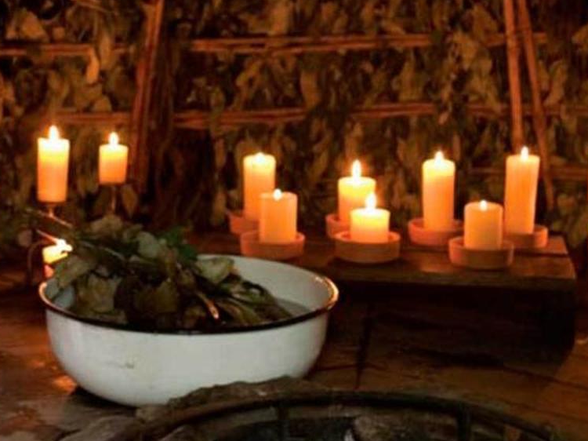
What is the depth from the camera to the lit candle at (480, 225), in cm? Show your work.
Edges: (483, 200), (483, 251)
Physical size across the line of sight: about 10.7 cm
Size in the image = 251 - 200 = 51 px
Focal length: about 1330 px
Distance = focal length * physical size / size in the image = 1330 * 10.7 / 51 = 279.0 cm
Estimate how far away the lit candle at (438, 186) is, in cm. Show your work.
Edges: (438, 150), (438, 233)
Physical size across the line of sight: about 18.8 cm
Size in the image = 233 - 150 = 83 px
Distance = focal length * physical size / size in the image = 1330 * 18.8 / 83 = 301.3 cm
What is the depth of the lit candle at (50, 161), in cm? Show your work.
Edges: (54, 125), (51, 207)
Physical size across the line of sight: about 20.1 cm
Size in the image = sqrt((54 - 51)^2 + (207 - 125)^2) = 82 px
Distance = focal length * physical size / size in the image = 1330 * 20.1 / 82 = 326.0 cm
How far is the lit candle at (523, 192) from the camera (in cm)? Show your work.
Edges: (523, 147), (519, 238)
Physical size across the line of sight: about 20.9 cm
Size in the image = sqrt((523 - 519)^2 + (238 - 147)^2) = 91 px
Distance = focal length * physical size / size in the image = 1330 * 20.9 / 91 = 305.5 cm
